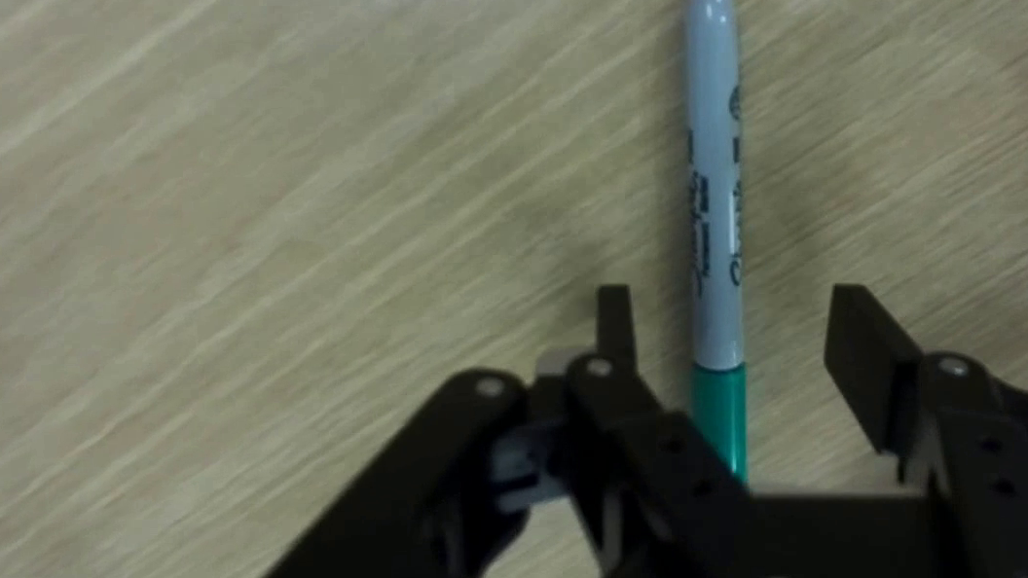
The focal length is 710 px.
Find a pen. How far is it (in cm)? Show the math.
Position in the image: (713, 70)
Edge pixels: (691, 231), (739, 230)
Size in pixels = √((739 − 691)² + (231 − 230)²) = 48 px
Real size ≈ 1.0 cm
Depth = focal length × real size / size in pixels = 710 × 1.0 / 48 = 14.8 cm
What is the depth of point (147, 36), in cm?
14.6
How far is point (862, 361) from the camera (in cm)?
14.7
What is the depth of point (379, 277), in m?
0.165
